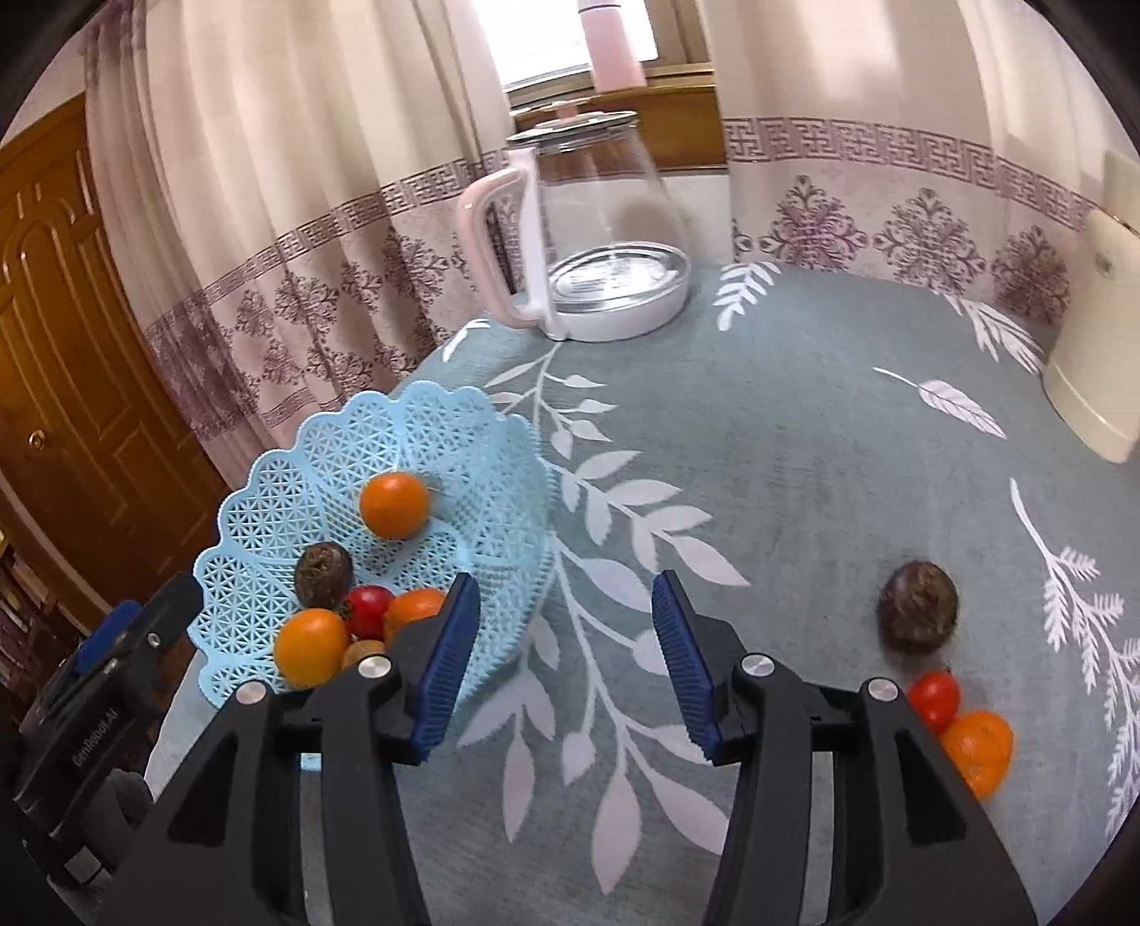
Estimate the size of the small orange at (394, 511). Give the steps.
Real size ≈ 3.9 cm
Endpoints: (393, 540), (397, 471)
Apparent size = √((397 − 393)² + (540 − 471)²) = 69 px
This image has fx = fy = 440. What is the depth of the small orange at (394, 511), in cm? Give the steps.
Depth = focal length × real size ÷ apparent size = 440 × 3.9 ÷ 69 = 24.9 cm
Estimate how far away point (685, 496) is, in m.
0.228
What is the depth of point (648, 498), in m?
0.232
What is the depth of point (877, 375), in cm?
25.2
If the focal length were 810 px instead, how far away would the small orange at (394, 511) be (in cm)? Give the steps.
Depth = focal length × real size ÷ apparent size = 810 × 3.9 ÷ 69 = 45.8 cm
